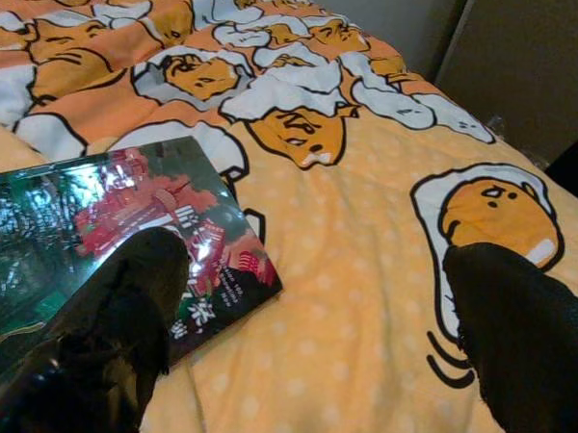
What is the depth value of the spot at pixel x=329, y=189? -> 37.0 cm
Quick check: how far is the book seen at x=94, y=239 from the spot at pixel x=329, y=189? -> 21.2 cm
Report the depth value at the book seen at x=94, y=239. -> 22.8 cm
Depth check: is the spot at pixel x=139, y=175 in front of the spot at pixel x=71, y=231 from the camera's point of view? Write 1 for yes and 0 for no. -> 0
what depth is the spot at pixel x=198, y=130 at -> 41.4 cm
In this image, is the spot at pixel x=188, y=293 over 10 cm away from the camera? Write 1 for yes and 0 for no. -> 1
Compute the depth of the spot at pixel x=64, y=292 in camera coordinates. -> 20.7 cm
